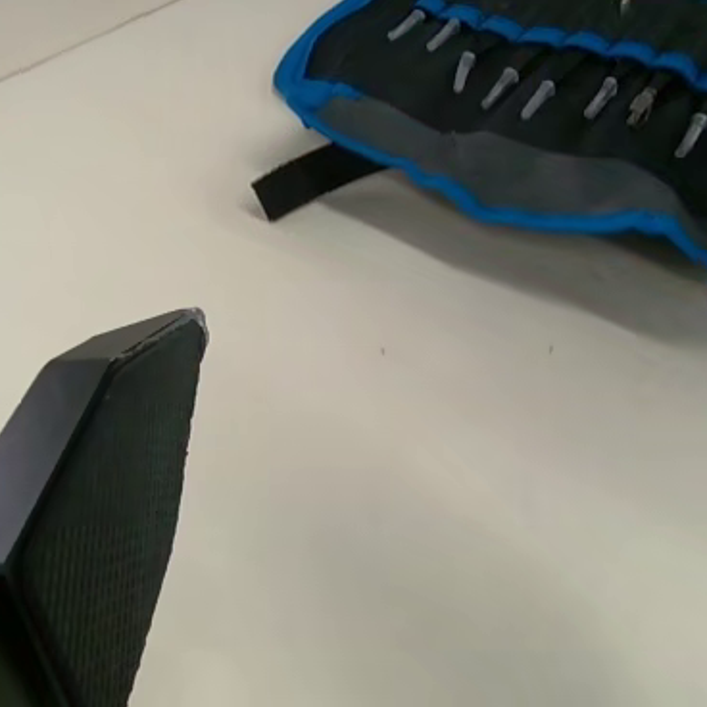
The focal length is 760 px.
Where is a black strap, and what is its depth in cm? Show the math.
Position in the image: (327, 168)
Edge pixels: (259, 202), (358, 154)
Size in pixels = √((358 − 259)² + (202 − 154)²) = 110 px
Physical size ≈ 3.6 cm
Distance = focal length × physical size ÷ size in pixels = 760 × 3.6 ÷ 110 = 24.9 cm
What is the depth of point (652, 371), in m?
0.191
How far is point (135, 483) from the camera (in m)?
0.075
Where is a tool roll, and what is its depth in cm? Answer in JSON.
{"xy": [487, 72], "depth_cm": 27.2}
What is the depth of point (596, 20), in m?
0.302
